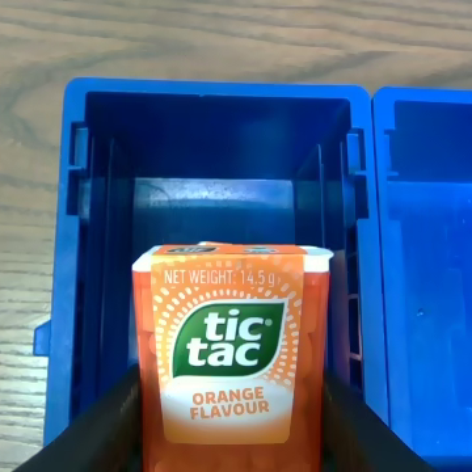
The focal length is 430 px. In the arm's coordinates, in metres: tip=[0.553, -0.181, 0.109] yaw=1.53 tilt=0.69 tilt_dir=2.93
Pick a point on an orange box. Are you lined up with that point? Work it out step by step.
Orange box: pixel (235, 344)
Where the gripper would land if lowered straight down: (224, 394)
Offset right in the picture ≈ 0.000 m
Offset up in the picture ≈ 0.012 m
Picture right, in the arm's axes = (cos(yaw), sin(yaw)) = (cos(1.53), sin(1.53)) = (0.041, 0.999)
Picture up, in the arm's axes = (-sin(yaw), cos(yaw)) = (-0.999, 0.041)
Move = offset right × picture right + offset up × picture up = 0.000 × (0.041, 0.999) + 0.012 × (-0.999, 0.041) = (-0.012, 0.000) m
Target = tip + move = (0.553, -0.181) + (-0.012, 0.000) = (0.541, -0.181) m
Length of the move = √((-0.012)² + 0.000²) = 0.012 m
Lined up (within 0.02 m)? 0.012 < 0.02, so yes
